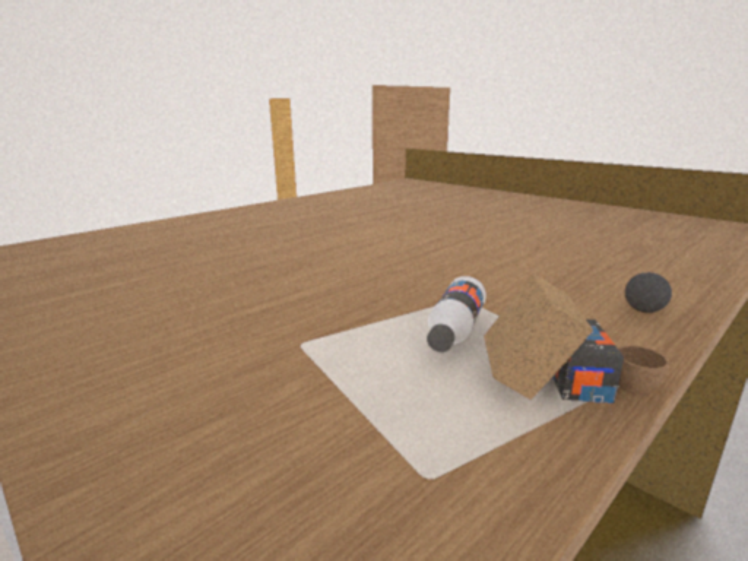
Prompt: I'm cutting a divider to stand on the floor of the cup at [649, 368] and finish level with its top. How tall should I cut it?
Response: around 3 cm

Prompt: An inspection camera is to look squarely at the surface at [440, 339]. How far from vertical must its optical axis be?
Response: around 89 deg

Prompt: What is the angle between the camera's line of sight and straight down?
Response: around 69 deg

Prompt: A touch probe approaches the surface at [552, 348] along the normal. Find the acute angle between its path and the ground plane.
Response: around 0 deg

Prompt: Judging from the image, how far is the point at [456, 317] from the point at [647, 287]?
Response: around 28 cm

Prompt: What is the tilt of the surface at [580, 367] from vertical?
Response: around 0 deg

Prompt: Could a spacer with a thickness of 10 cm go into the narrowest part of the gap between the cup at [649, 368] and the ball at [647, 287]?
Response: yes

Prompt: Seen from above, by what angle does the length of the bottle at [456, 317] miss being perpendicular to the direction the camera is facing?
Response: around 67 deg

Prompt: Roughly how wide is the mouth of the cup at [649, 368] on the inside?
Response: around 4 cm

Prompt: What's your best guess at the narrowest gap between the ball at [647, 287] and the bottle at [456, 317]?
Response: around 20 cm

